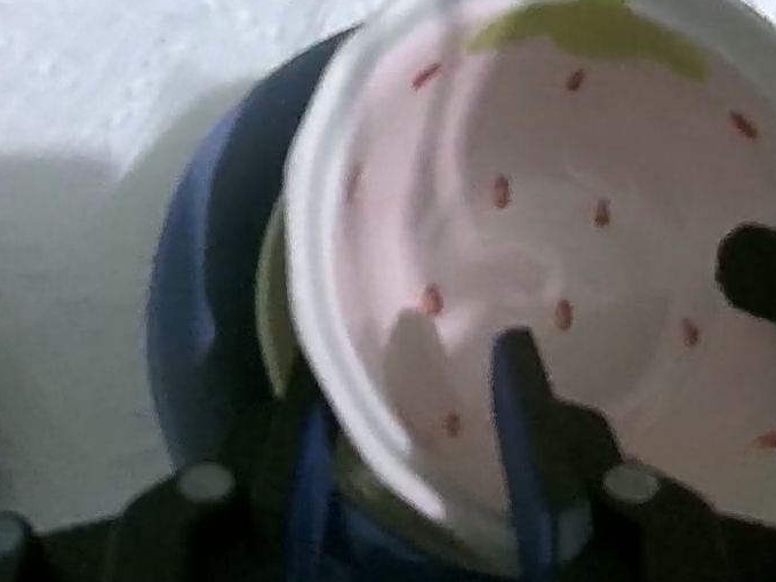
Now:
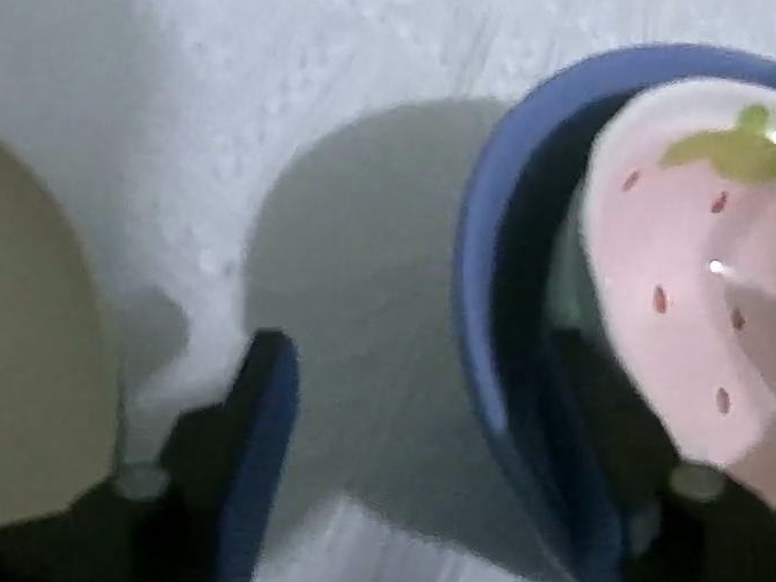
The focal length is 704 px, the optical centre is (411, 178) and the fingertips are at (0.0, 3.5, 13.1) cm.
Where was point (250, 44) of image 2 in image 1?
[97, 58]
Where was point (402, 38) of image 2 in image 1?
[241, 23]
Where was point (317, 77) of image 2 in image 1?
[157, 80]
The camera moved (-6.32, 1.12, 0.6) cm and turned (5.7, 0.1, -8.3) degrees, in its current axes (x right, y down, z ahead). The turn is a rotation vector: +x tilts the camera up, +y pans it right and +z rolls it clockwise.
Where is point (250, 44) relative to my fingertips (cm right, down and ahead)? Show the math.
Same point in image 1: (97, 58)
Lens distortion: too large to triangulate
Depth by eye ≈ 27.8 cm
Right of the camera ≈ -6.5 cm
Down from the camera ≈ -5.5 cm
From the fingertips = (right, down, depth) − fingertips = (-6.5, -5.5, 27.8) − (0.0, 3.5, 13.1) = (-6.5, -9.0, 14.7) cm
Between the fingers? no
